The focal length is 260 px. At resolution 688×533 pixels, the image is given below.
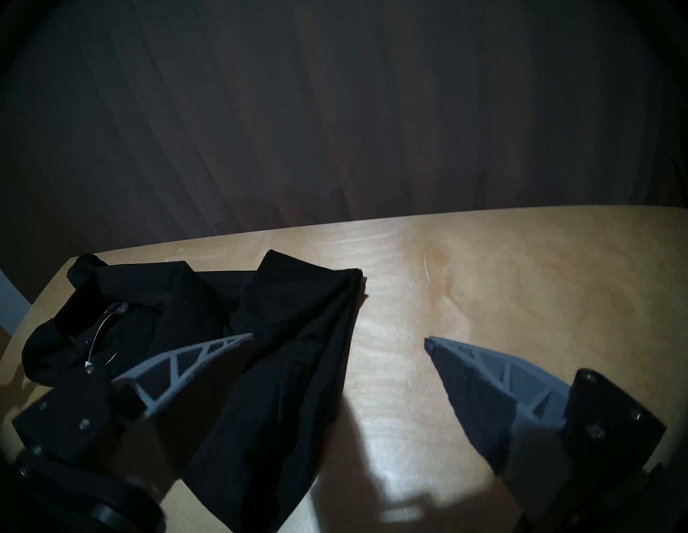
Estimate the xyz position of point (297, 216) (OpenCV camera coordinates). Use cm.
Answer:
(-16.7, -19.1, 102.7)

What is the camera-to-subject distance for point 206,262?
34.1cm

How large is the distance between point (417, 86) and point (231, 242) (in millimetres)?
618

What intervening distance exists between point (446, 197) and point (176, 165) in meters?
0.999

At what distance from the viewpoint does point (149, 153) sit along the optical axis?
920 mm

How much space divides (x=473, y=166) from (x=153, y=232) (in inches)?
57.39

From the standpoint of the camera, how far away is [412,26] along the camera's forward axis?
528mm

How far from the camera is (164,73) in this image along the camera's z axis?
0.699 m

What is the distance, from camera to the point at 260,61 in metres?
0.664

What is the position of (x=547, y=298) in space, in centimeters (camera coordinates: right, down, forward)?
(15.8, 2.6, 18.1)

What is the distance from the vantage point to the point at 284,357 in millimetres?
192

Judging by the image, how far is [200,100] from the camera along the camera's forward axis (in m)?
0.760

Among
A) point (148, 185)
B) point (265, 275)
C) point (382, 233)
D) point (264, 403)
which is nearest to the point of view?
point (264, 403)

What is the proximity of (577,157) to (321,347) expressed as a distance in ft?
2.886

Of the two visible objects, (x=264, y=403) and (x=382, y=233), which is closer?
(x=264, y=403)

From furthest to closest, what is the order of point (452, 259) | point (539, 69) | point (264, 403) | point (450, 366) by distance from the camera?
point (539, 69) > point (452, 259) > point (264, 403) > point (450, 366)

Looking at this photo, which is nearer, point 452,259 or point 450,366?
point 450,366

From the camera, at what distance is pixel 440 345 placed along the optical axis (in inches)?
3.92

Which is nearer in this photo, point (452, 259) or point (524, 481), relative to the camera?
point (524, 481)

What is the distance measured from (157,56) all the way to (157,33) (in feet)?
0.250

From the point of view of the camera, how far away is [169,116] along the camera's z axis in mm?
804

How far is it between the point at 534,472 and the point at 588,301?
18.7cm

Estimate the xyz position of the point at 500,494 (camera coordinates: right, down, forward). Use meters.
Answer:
(0.084, 0.121, 0.109)
